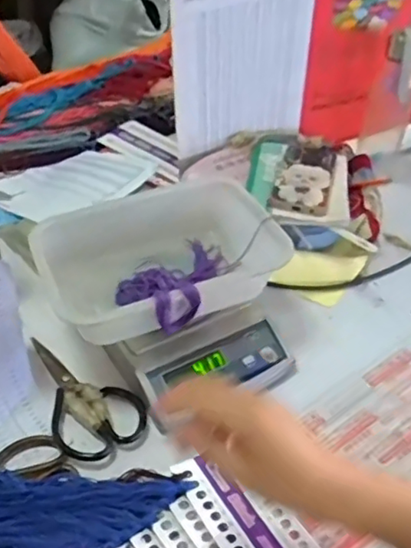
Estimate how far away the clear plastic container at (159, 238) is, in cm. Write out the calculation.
Endpoints: (50, 301), (286, 233)
Physical size ≈ 30.3 cm
Apparent size = √((286 - 50)² + (301 - 233)²) = 246 px
Focal length ≈ 580 px
Depth = focal length × physical size / apparent size = 580 × 30.3 / 246 = 71.4 cm
